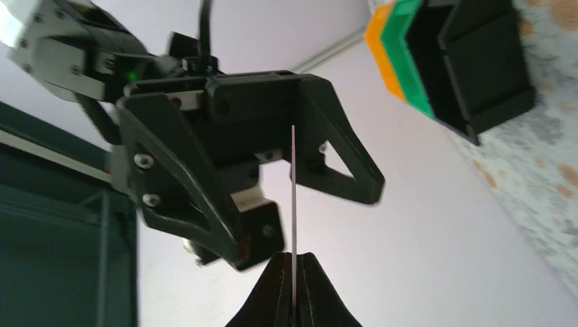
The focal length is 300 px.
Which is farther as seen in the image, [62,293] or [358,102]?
[62,293]

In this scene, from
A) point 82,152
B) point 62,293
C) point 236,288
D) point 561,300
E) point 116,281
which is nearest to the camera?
point 561,300

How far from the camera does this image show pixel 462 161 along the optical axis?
2.140 ft

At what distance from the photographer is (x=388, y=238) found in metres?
0.646

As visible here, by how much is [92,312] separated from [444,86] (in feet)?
7.158

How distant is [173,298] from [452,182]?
77.4 centimetres

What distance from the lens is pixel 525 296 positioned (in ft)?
1.699

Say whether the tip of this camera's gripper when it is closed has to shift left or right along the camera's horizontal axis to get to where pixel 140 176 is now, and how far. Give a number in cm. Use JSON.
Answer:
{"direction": "left", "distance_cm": 6.9}

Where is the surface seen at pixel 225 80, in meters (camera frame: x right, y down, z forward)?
(-0.034, -0.043, 0.155)

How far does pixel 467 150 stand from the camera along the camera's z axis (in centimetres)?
62.1

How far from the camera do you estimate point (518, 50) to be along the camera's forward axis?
0.319m

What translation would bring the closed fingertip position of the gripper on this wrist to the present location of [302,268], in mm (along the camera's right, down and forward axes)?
(2, -6, -18)

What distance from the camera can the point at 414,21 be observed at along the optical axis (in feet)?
1.307

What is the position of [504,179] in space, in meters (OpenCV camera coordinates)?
(0.383, 0.030, 0.523)

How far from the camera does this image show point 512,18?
0.301 meters

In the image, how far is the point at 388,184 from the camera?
2.279ft

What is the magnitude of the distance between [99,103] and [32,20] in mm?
65

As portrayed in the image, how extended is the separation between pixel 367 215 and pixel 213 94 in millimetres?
600

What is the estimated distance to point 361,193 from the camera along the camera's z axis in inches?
5.66

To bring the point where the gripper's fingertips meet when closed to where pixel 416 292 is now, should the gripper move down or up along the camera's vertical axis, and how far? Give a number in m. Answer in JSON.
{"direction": "down", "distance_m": 0.224}

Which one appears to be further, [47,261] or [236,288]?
[47,261]

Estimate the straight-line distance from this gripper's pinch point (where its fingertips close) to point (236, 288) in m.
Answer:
0.727

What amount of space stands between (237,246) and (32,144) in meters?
2.335

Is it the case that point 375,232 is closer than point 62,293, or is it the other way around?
point 375,232

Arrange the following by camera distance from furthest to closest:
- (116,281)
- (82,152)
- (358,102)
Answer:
(82,152) → (116,281) → (358,102)

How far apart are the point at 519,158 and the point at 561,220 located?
0.100 metres

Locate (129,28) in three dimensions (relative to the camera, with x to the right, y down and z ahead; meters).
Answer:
(-0.389, -0.322, 0.705)
